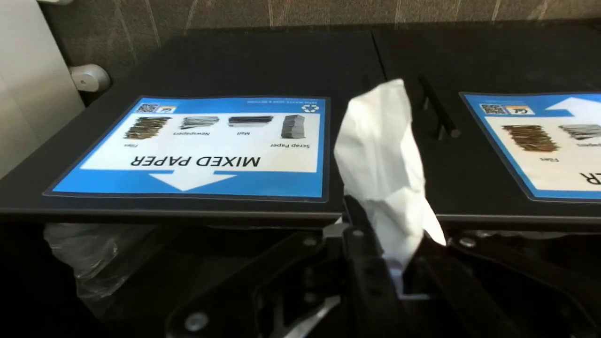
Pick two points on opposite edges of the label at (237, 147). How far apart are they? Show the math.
Physical span ≈ 27.7 cm
Edges: (95, 145), (328, 149)
Span in the image = √((328 - 95)² + (149 - 145)²) = 233 px
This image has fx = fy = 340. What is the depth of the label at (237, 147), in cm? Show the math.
Depth = focal length · physical span / span in the image = 340 · 27.7 / 233 = 40.4 cm
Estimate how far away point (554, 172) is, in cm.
34.9
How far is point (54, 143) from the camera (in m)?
0.419
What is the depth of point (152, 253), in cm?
52.4
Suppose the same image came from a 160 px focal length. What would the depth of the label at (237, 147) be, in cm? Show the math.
Depth = focal length · physical span / span in the image = 160 · 27.7 / 233 = 19.0 cm
